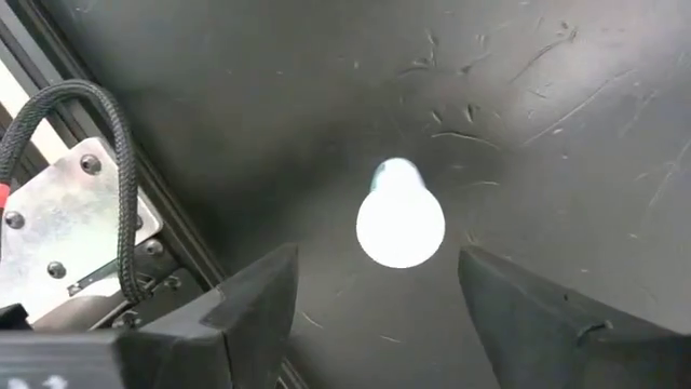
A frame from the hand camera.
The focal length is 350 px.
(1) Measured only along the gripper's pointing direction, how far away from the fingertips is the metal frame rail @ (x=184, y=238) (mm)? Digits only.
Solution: 88
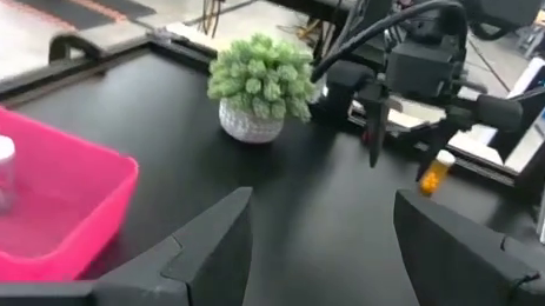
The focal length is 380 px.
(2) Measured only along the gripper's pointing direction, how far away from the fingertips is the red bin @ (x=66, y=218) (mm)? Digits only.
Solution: 221
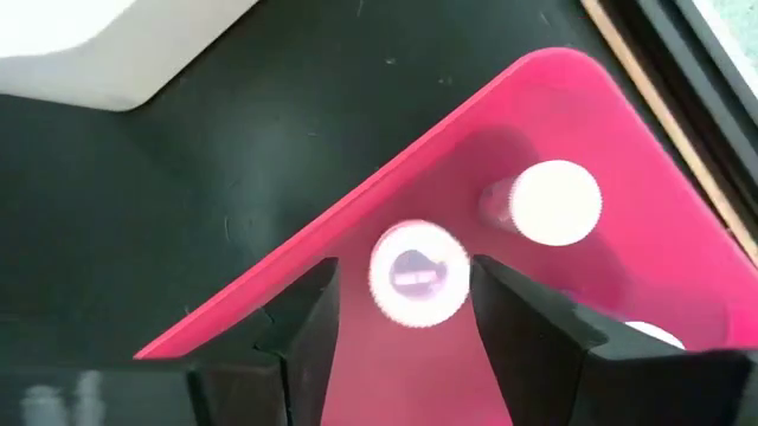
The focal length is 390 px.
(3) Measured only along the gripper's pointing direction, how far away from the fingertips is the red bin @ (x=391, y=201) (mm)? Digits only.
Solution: 66
